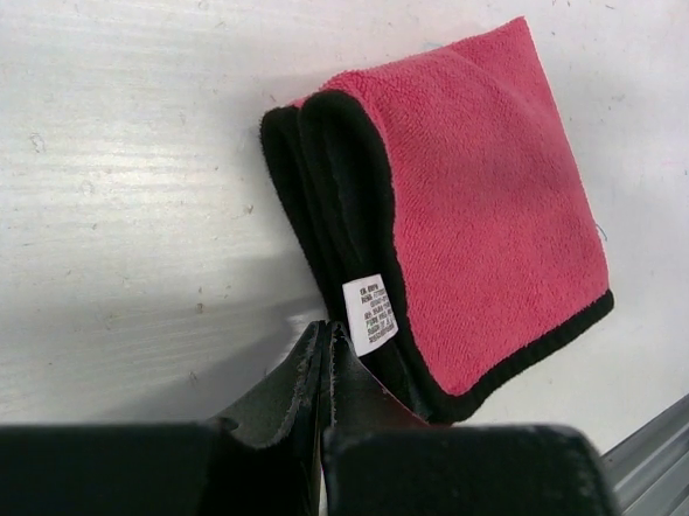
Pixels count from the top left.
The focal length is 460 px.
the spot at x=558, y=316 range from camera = 0.209 m
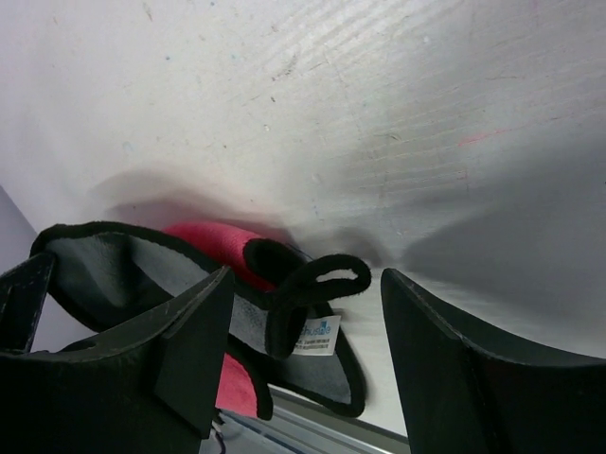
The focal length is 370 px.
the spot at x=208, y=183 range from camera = 0.211 m
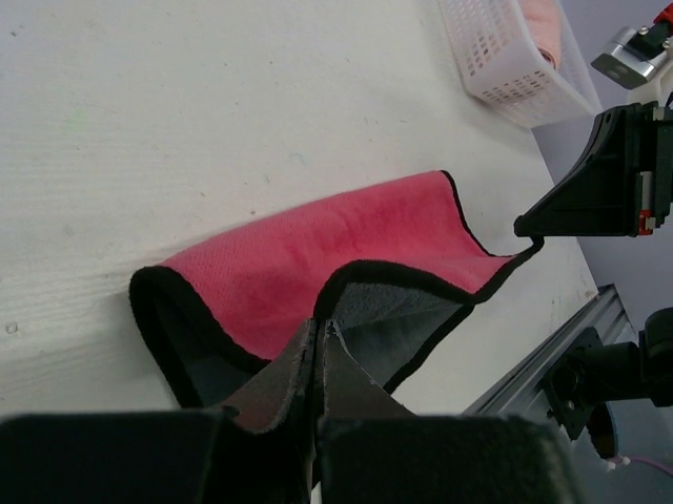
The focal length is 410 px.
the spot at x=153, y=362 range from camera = 0.190 m
